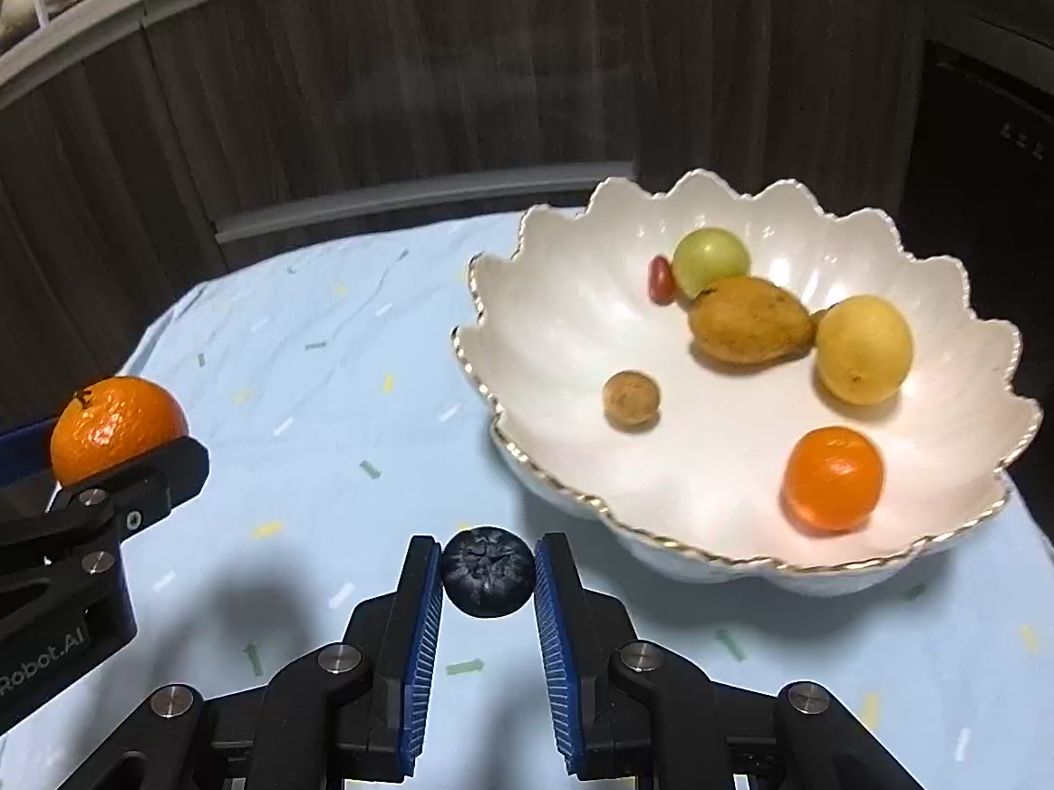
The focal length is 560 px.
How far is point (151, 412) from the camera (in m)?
0.144
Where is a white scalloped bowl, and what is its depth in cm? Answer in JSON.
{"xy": [541, 297], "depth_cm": 30.4}
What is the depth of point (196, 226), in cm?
71.0
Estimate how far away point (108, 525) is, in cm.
10.5
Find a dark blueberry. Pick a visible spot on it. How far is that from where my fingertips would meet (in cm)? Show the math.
Where the fingertips would meet: pixel (490, 559), depth ≈ 12.9 cm
Dark blueberry: pixel (487, 569), depth ≈ 11.3 cm
Forward = object depth − fingertip depth = 11.3 − 12.9 = -1.6 cm
Right of the fingertips ≈ -0.1 cm
Down from the fingertips ≈ -0.2 cm
Total distance = √(forward² + right² + down²) = √((-1.6)² + (-0.1)² + (-0.2)²) = 1.6 cm
